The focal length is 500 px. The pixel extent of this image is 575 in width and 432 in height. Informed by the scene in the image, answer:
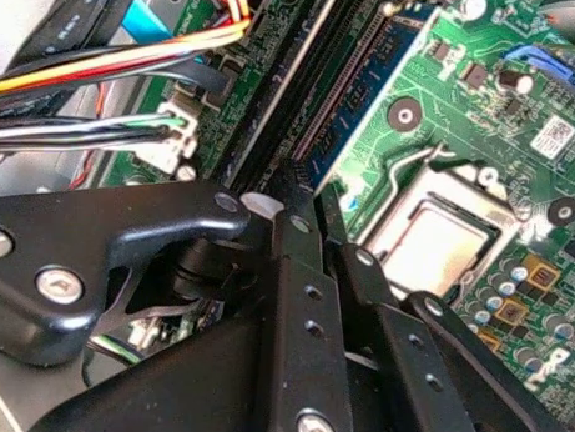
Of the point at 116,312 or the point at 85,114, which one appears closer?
the point at 116,312

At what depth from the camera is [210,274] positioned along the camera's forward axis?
4.44 inches

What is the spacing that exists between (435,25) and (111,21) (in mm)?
102

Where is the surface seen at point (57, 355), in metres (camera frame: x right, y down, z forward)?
(-0.033, 0.020, 0.069)

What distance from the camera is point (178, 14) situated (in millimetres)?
162

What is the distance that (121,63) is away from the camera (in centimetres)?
11.3

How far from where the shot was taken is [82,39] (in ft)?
0.36

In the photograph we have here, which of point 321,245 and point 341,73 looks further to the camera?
point 341,73

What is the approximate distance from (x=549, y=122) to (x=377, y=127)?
0.06 m

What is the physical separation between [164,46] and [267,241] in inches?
2.06

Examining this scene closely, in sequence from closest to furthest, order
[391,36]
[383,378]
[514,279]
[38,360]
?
[38,360]
[383,378]
[391,36]
[514,279]

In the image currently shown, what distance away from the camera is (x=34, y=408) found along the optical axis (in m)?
0.06

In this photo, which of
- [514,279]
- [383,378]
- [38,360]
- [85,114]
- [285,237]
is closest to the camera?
[38,360]

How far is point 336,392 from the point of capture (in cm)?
7.4

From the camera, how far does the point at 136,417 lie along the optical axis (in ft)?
0.20

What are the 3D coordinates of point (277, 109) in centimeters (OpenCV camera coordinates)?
(-0.3, -3.4, 15.8)

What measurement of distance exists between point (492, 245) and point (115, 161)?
14.1 cm

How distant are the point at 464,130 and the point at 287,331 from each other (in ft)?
0.40

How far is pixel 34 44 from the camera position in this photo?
0.11m

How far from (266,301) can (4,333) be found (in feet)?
0.15

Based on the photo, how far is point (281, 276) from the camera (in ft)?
0.32

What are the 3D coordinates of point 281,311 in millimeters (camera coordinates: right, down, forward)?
(-1, 17, 87)
